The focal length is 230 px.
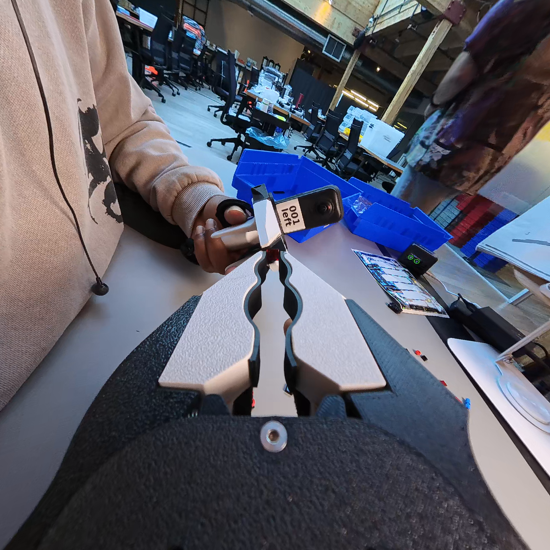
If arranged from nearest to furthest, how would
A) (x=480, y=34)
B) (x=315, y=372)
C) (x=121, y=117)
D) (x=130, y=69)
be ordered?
(x=315, y=372)
(x=121, y=117)
(x=480, y=34)
(x=130, y=69)

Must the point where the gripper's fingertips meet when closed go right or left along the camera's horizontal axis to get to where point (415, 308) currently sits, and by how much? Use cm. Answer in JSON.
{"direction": "right", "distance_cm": 28.0}

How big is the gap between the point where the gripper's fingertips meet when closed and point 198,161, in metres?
0.565

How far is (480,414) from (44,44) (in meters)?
0.585

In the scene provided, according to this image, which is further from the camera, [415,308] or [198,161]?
[198,161]

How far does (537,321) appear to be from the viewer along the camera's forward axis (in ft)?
9.666

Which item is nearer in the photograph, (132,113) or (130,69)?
(132,113)

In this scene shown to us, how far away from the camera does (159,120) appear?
0.363m

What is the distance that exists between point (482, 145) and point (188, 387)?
1483 millimetres

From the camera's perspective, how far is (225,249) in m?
0.241

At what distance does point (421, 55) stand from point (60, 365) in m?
6.225

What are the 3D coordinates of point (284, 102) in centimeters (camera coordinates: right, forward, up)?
(11.5, 284.7, 213.3)

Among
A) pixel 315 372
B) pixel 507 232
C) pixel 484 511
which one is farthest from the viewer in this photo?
pixel 507 232

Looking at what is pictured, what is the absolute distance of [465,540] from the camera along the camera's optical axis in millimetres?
37

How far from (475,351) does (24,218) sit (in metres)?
0.634

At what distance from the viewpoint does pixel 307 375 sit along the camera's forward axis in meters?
0.070

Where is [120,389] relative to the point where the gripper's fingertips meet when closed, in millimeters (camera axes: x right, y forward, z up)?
(-42, -91, -45)

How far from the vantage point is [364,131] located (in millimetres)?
4182

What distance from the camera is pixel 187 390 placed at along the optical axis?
2.47 inches

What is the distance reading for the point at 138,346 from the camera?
0.245 ft

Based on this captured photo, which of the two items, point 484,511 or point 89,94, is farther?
point 89,94

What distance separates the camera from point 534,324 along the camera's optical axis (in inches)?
111.46

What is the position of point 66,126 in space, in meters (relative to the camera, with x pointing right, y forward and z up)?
(-0.162, 0.179, 0.115)

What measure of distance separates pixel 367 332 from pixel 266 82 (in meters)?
5.085

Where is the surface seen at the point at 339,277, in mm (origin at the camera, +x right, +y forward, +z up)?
(124, 446, -5)

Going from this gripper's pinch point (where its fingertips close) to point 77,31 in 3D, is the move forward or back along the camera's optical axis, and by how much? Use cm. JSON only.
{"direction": "forward", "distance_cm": 4.1}

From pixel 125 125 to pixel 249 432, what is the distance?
0.412 m
